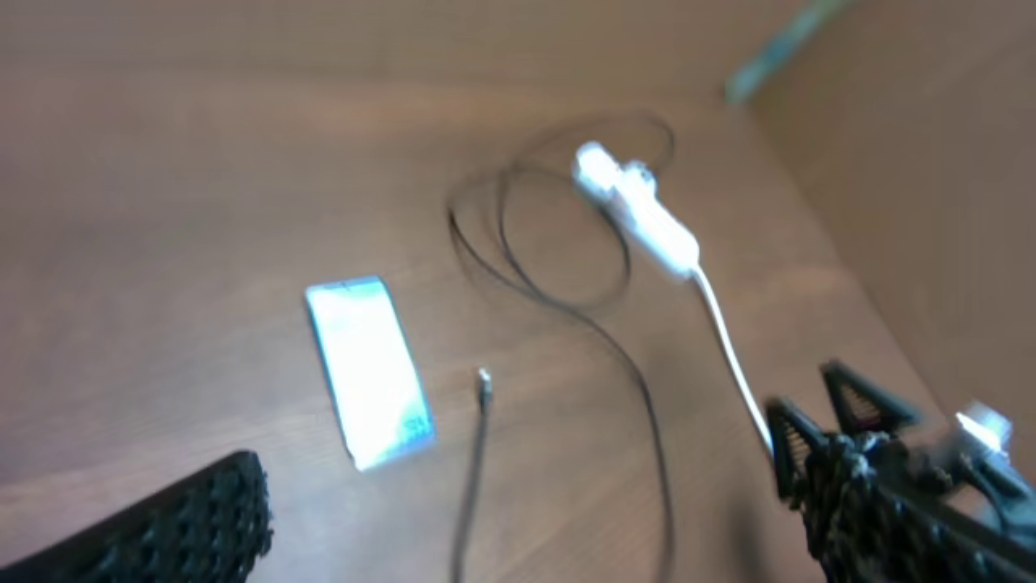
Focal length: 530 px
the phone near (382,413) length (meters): 0.171
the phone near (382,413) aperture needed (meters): 0.075
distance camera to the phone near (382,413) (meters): 0.461
